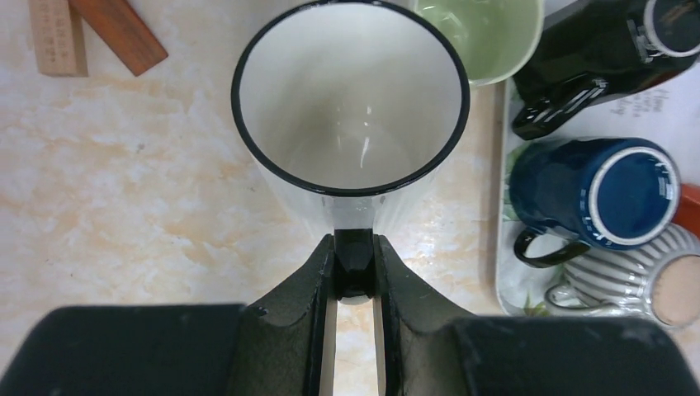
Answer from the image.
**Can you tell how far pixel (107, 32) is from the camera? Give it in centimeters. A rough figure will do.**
25 cm

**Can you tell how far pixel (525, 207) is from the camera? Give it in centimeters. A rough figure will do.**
31 cm

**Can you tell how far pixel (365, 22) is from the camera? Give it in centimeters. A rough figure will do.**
15 cm

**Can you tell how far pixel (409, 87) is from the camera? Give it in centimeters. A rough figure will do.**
16 cm

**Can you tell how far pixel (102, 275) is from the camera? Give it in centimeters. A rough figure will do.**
28 cm

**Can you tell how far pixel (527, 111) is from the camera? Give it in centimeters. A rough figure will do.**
30 cm

